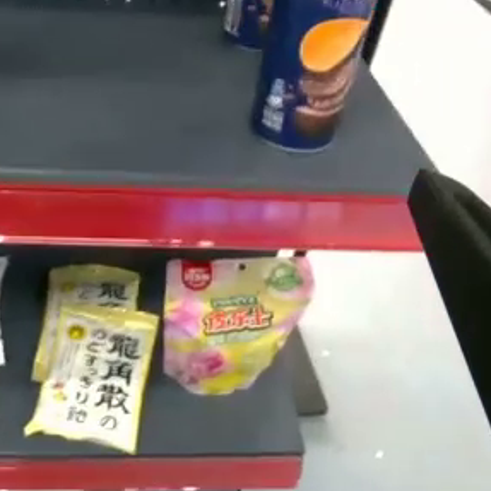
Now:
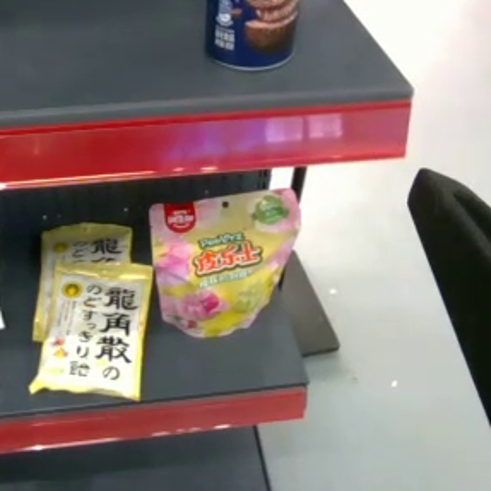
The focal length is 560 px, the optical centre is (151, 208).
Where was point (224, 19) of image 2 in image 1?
[275, 101]
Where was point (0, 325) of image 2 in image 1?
[1, 361]
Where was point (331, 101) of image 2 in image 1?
[363, 191]
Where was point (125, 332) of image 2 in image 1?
[126, 382]
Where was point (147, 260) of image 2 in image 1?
[155, 311]
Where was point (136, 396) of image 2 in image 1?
[131, 448]
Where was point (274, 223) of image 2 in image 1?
[287, 290]
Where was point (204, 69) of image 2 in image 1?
[245, 145]
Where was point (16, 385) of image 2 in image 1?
[11, 425]
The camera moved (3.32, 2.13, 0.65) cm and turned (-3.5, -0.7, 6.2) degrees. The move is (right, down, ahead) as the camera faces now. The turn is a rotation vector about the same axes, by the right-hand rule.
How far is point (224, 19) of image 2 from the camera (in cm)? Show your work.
Same point in image 1: (275, 101)
Lens distortion: small
Without the rotation = (275, 101) rotated by (3.5, 0.7, -6.2) degrees = (270, 51)
Disparity in x = 270 - 224 = 46 px
Pixels from centre = 270 - 151 = 119 px
Depth = (focal length * move right - pixels from centre * move ahead) / disparity = (560 * 3.32 - 119 * 0.65) / 46 = (1859.2 - 77.35) / 46 = 1781.85 / 46 = 38.7 cm
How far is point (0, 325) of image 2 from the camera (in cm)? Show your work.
Same point in image 1: (1, 361)
Lens distortion: small
Without the rotation = (1, 361) rotated by (3.5, 0.7, -6.2) degrees = (26, 339)
Disparity in x = 26 - 0 = 26 px
Pixels from centre = 26 - 151 = -125 px
Depth = (focal length * move right - pixels from centre * move ahead) / disparity = (560 * 3.32 - (-125) * 0.65) / 26 = (1859.2 - (-81.25)) / 26 = 1940.45 / 26 = 74.6 cm
